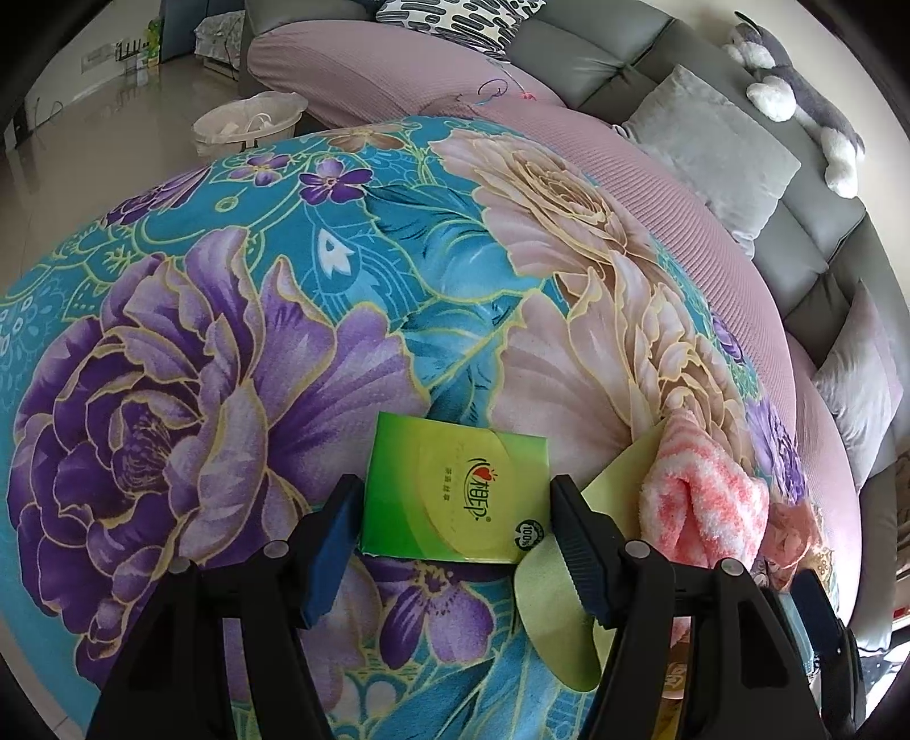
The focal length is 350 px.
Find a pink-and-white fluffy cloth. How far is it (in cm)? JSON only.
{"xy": [703, 501], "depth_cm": 12.5}
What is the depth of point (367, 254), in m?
0.156
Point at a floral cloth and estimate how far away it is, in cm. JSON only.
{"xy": [228, 342], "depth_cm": 11.8}
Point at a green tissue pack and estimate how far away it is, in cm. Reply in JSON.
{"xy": [455, 501], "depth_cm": 10.7}
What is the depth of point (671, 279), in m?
0.268
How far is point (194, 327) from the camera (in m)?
0.113
